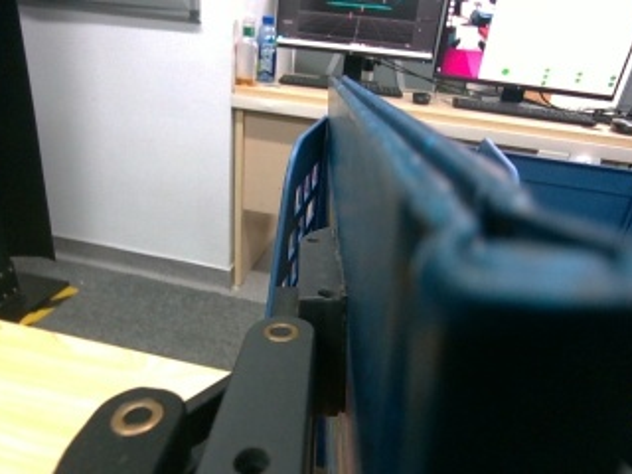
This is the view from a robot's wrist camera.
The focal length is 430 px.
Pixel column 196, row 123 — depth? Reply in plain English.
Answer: Pixel column 196, row 123 is at a depth of 139cm.
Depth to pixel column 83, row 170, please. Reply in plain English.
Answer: Looking through the camera, pixel column 83, row 170 is about 156cm away.
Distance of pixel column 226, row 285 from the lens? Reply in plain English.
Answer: The distance between the lens and pixel column 226, row 285 is 163cm.
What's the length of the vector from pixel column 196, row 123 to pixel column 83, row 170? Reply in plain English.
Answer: The real-world distance between pixel column 196, row 123 and pixel column 83, row 170 is approximately 50cm.
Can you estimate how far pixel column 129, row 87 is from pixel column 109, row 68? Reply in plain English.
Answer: The distance separating pixel column 109, row 68 and pixel column 129, row 87 is roughly 8cm.
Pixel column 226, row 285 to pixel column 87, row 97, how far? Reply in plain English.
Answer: Measured point to point, pixel column 226, row 285 and pixel column 87, row 97 are 80cm apart.
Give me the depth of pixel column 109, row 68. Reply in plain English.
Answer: Pixel column 109, row 68 appears at a camera distance of 138cm.
